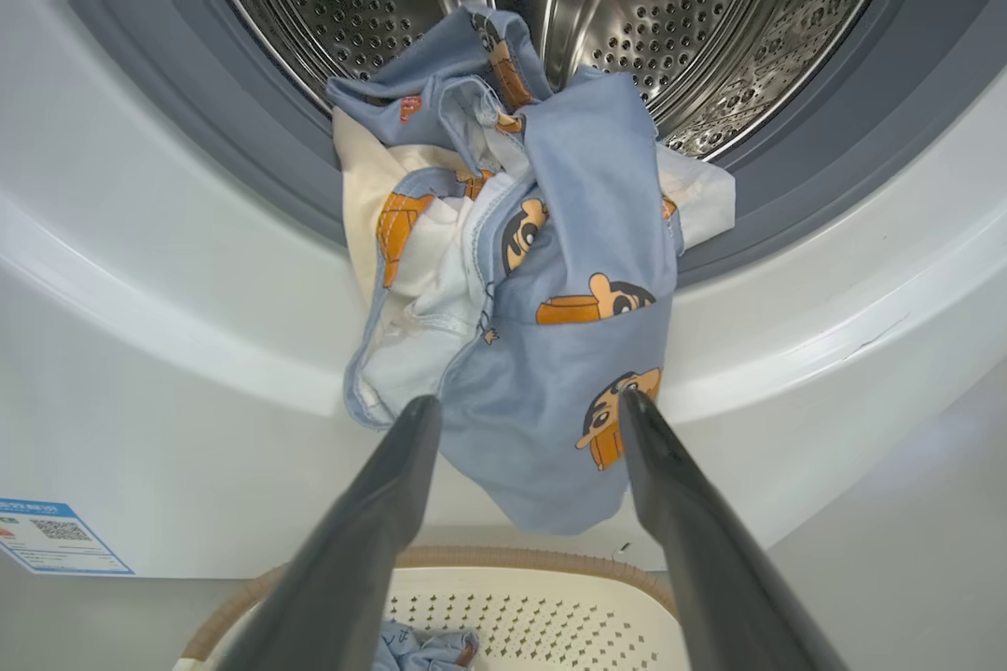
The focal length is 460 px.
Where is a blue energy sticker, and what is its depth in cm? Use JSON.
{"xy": [34, 530], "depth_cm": 25.2}
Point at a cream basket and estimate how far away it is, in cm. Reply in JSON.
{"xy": [526, 559], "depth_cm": 28.8}
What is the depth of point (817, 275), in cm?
22.2
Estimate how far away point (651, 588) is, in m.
0.290
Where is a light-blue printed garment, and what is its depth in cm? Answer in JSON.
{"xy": [544, 308], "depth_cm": 16.5}
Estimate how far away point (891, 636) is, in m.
0.441
